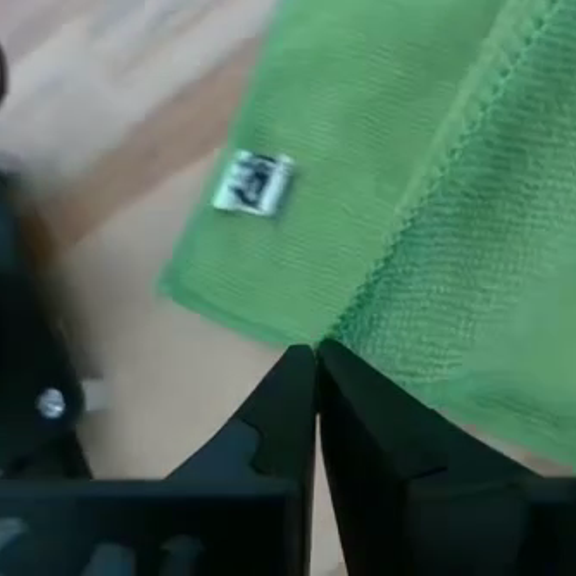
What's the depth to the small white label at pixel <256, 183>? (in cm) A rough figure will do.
19 cm

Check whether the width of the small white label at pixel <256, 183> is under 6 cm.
Yes

